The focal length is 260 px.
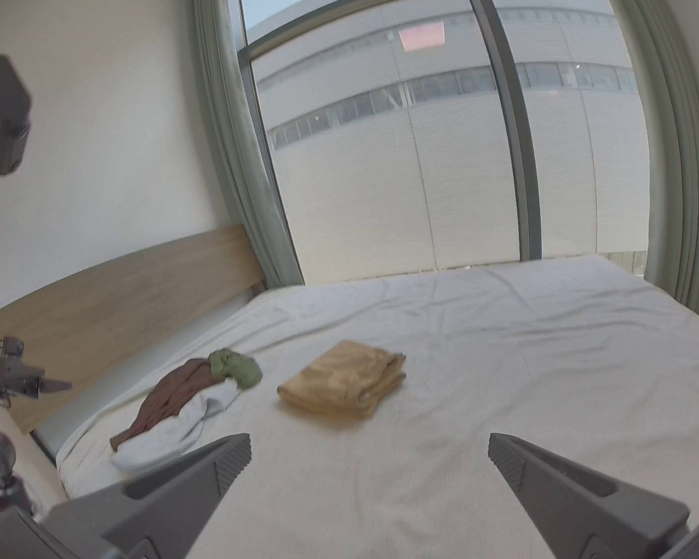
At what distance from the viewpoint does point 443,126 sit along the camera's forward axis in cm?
123.1

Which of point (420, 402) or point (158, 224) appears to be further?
point (158, 224)

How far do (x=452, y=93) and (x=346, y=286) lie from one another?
1198mm

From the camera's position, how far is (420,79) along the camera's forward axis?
46.90 inches

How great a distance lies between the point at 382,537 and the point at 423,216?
1.405 meters

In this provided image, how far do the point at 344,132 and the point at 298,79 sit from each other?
49.4 centimetres

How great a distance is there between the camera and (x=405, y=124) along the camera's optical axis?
1.293 m

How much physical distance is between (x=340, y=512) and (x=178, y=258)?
129.8cm

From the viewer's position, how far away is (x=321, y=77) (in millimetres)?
1354

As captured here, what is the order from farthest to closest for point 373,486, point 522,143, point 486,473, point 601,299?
point 522,143 → point 601,299 → point 373,486 → point 486,473

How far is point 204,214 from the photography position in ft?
4.647

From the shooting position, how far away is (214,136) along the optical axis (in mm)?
1461

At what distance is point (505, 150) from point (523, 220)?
1.286ft

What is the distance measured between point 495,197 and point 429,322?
0.919 m

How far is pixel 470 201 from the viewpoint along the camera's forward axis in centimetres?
129.2

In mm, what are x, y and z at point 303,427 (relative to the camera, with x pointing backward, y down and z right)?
(-473, 301, -99)

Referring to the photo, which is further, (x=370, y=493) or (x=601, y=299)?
(x=601, y=299)

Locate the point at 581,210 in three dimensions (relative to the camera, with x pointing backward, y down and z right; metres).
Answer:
(-0.997, -0.385, 1.159)

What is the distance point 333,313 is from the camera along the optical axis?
1.033m

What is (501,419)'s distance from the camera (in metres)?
0.353

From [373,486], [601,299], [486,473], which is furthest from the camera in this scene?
[601,299]

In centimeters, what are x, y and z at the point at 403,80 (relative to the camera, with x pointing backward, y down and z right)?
(-122.1, -110.9, 27.4)

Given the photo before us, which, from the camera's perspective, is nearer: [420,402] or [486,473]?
[486,473]
